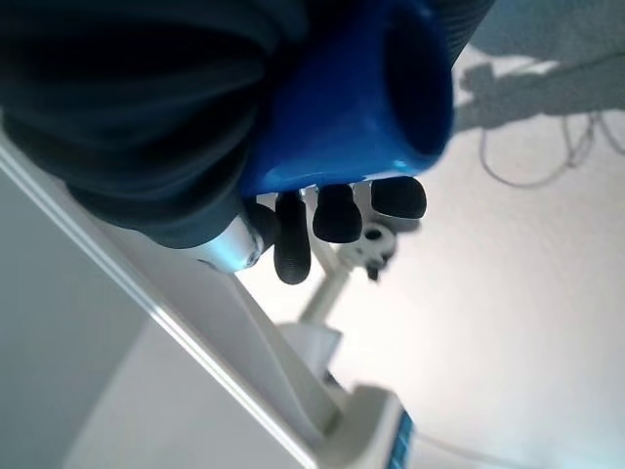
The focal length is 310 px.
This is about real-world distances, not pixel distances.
- I'd like to know the distance between the spot at [417, 190] and the spot at [425, 37]. Reply in plain English.
- That's roughly 7.1 cm.
- whats closer to the camera the spot at [190, 242] or the spot at [589, 237]
Reply in plain English.
- The spot at [190, 242] is the nearer one.
- Can you see whether the spot at [524, 58] or the spot at [427, 59] is farther from the camera? Reply in plain English.
- It would be the spot at [524, 58].
